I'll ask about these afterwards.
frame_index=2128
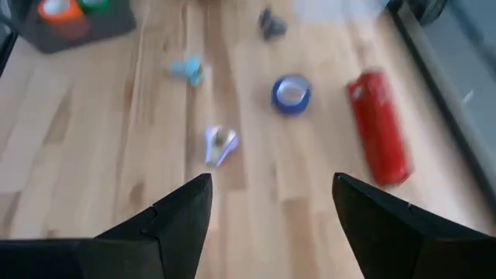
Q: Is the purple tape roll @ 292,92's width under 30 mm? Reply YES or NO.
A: NO
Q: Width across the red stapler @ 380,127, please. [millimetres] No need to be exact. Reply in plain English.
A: The red stapler @ 380,127 is roughly 57 mm across.
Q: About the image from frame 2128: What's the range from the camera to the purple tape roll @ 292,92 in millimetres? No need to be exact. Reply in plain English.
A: Seen from the camera, the purple tape roll @ 292,92 lies at a depth of 408 mm.
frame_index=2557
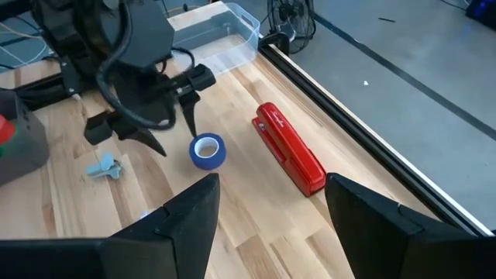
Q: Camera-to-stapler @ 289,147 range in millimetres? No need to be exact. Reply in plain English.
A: The distance from the camera to the stapler @ 289,147 is 393 mm.
